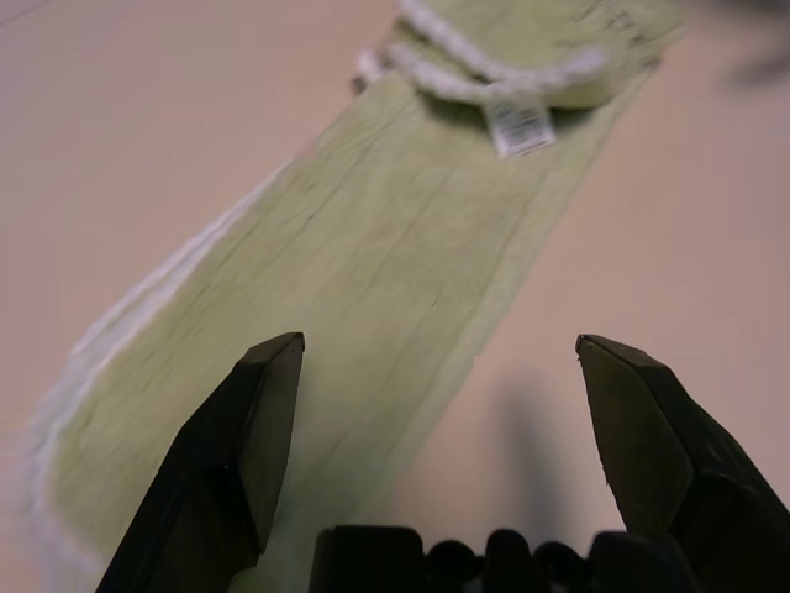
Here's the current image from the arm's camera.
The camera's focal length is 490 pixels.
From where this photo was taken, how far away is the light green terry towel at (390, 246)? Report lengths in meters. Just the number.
0.18
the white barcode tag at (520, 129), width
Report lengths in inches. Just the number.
1
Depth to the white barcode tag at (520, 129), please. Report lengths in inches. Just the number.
8
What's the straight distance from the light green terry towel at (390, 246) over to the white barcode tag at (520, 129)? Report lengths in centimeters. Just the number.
8
